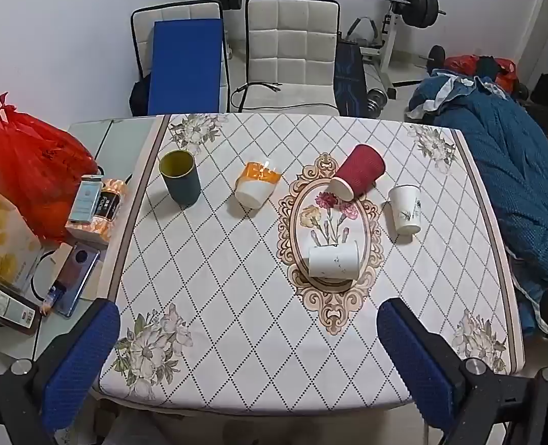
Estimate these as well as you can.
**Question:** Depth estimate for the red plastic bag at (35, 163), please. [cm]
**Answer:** approx. 48.5 cm

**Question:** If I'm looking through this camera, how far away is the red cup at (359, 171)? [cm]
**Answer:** approx. 61.1 cm

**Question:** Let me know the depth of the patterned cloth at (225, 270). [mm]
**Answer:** approx. 565 mm

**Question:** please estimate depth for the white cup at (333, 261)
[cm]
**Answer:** approx. 51.8 cm

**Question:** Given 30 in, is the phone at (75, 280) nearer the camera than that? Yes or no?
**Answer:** yes

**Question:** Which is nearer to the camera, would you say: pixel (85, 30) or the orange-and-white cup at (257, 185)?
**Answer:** the orange-and-white cup at (257, 185)

